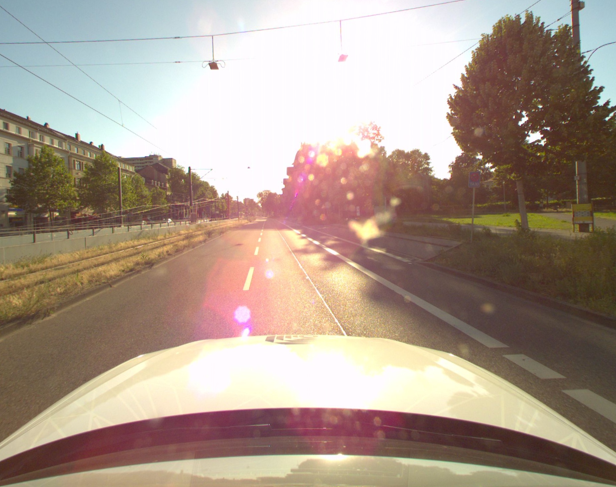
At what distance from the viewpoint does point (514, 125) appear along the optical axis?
997 centimetres

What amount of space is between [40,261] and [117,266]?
412 centimetres

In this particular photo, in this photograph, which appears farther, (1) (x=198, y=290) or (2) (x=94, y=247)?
(2) (x=94, y=247)

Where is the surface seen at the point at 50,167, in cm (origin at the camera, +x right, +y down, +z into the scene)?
(-3686, -1069, 4297)

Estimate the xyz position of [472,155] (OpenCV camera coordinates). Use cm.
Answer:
(599, -322, 1197)

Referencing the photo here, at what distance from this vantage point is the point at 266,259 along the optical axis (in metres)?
11.0

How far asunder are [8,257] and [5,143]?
50136mm

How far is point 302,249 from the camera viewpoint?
13948mm

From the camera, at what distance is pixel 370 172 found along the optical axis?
2483cm

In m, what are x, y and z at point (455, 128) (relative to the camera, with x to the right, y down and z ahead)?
(5.43, -4.21, 11.96)

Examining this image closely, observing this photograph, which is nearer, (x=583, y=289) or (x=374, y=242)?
(x=583, y=289)

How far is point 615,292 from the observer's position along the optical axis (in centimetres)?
582

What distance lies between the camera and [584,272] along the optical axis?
21.9 feet

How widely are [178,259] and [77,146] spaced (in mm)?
67687

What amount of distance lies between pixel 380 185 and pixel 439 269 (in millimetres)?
17913

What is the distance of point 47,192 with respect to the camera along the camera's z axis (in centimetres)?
4111

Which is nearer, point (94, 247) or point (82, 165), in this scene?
point (94, 247)

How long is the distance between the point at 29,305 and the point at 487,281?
8328mm

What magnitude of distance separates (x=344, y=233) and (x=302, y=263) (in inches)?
532

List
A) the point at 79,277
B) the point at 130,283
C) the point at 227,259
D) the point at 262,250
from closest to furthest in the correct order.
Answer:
the point at 79,277
the point at 130,283
the point at 227,259
the point at 262,250

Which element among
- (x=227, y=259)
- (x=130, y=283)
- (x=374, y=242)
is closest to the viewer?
(x=130, y=283)

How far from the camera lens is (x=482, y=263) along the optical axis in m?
8.42

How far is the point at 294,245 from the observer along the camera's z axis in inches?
608
